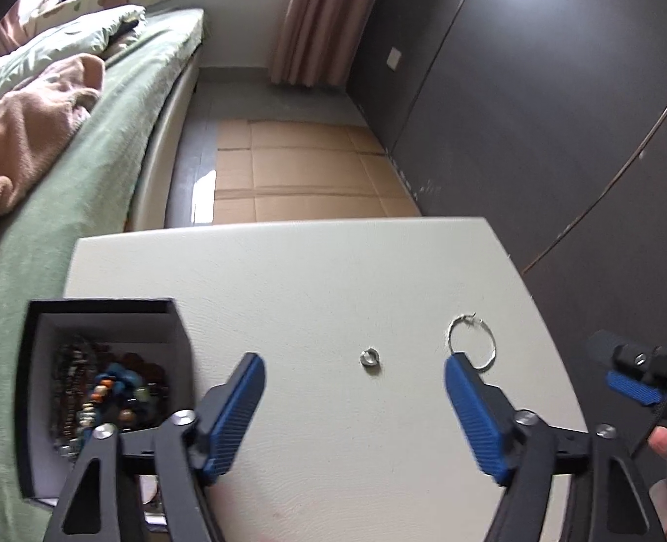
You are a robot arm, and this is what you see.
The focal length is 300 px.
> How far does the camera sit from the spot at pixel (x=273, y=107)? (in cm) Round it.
124 centimeters
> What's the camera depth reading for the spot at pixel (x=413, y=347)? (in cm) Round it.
22 centimeters
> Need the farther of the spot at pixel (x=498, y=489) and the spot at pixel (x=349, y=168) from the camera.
the spot at pixel (x=349, y=168)
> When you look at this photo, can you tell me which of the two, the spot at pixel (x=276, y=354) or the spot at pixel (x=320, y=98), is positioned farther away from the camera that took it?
the spot at pixel (x=320, y=98)
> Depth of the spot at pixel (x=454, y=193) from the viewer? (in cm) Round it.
85 centimeters
